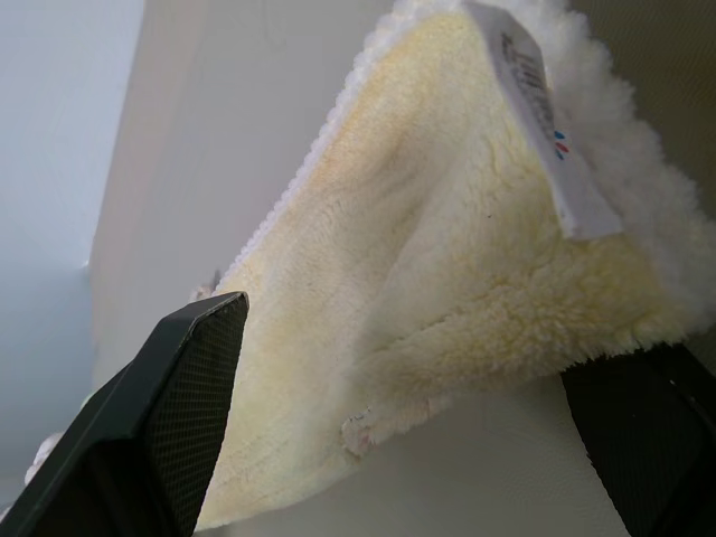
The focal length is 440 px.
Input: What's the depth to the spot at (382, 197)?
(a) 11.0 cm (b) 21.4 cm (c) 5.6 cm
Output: (a) 11.0 cm
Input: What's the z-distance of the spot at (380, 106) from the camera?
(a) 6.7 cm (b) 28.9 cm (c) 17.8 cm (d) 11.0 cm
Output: (d) 11.0 cm
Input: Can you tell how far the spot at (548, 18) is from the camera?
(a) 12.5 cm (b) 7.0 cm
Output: (b) 7.0 cm
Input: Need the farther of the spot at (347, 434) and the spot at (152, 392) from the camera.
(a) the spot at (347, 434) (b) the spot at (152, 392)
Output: (a) the spot at (347, 434)
